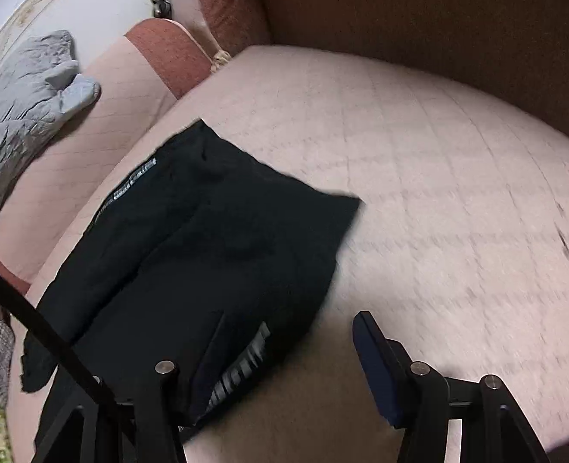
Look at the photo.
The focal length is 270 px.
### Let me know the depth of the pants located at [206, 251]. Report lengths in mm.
approximately 187 mm

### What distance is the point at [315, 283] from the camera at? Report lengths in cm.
approximately 15.0 cm

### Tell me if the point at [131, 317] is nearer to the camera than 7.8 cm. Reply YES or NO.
NO

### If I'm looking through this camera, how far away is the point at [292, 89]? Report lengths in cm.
approximately 29.8 cm

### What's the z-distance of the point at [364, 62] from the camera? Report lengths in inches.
approximately 11.2 in

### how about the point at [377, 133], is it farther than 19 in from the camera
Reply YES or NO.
NO

